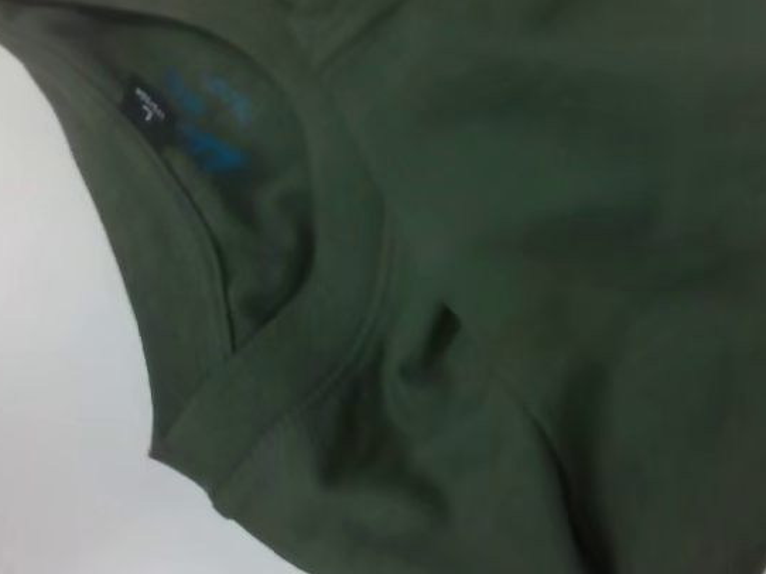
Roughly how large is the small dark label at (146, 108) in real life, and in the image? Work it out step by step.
Real span ≈ 1.9 cm
Endpoints: (126, 88), (174, 136)
Apparent span = √((174 − 126)² + (136 − 88)²) = 68 px
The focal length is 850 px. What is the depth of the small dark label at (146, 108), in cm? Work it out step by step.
Depth = focal length × real span ÷ apparent span = 850 × 1.9 ÷ 68 = 23.8 cm
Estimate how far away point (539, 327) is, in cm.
21.7
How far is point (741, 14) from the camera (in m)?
0.219
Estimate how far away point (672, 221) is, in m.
0.216
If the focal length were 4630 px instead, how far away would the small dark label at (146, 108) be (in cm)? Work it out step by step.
Depth = focal length × real span ÷ apparent span = 4630 × 1.9 ÷ 68 = 129.4 cm
